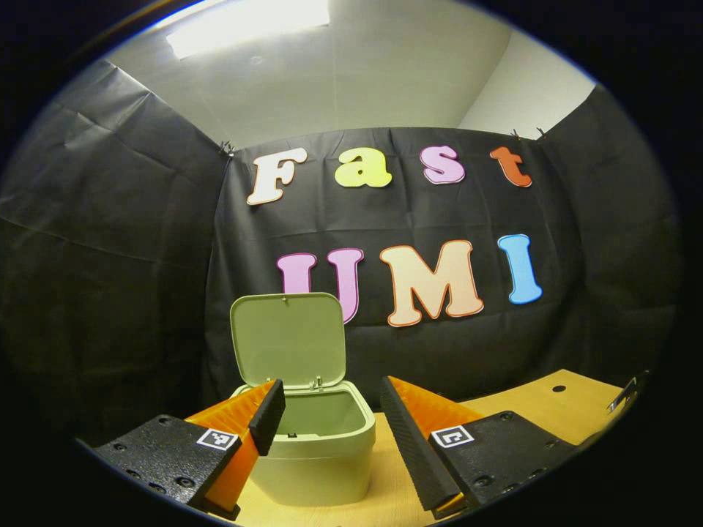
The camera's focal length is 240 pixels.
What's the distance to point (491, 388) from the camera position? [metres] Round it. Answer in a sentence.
The camera is separated from point (491, 388) by 0.65 m.

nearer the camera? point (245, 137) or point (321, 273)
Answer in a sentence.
Comparing how far point (245, 137) and point (321, 273) are from the camera, the nearer is point (321, 273).

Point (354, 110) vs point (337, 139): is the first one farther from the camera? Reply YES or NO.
YES

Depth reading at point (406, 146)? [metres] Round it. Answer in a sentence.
The camera sees point (406, 146) at a depth of 0.90 m.

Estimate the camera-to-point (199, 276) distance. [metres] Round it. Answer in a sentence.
In this image, the depth of point (199, 276) is roughly 0.81 m.

